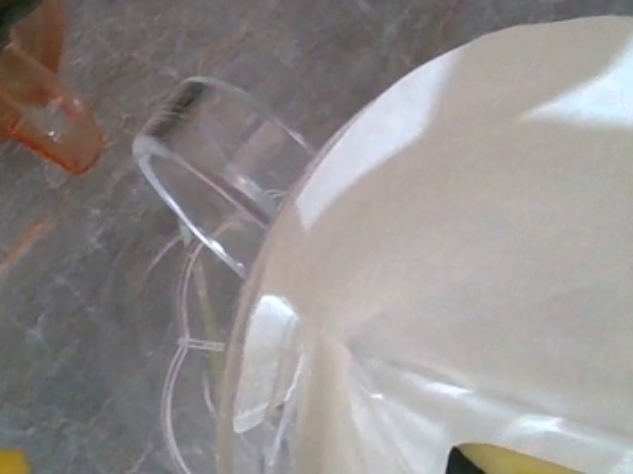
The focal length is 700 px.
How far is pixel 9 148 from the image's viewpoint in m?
0.25

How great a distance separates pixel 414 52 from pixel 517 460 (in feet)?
0.81

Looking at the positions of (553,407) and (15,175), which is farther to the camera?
(15,175)

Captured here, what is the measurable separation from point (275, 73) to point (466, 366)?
0.17 metres

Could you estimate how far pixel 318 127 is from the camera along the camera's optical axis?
29.1cm

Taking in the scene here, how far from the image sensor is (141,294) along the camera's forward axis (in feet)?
0.86

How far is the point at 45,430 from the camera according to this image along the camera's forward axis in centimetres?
24.6

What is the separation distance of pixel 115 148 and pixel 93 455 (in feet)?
0.38

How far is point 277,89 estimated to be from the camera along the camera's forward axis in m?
0.28

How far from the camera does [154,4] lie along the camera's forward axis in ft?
0.88

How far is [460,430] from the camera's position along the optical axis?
151 mm

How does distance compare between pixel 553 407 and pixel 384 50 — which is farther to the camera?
pixel 384 50

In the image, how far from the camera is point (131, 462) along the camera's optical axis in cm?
25.6

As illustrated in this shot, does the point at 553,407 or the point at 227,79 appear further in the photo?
the point at 227,79

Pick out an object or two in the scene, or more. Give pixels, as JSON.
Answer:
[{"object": "coffee filter", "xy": [559, 204]}]

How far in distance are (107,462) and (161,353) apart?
0.145 feet

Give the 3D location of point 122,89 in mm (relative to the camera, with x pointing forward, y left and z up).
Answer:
(263, 75, 57)

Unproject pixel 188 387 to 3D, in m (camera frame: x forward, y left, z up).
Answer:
(0.265, 0.049, -0.057)
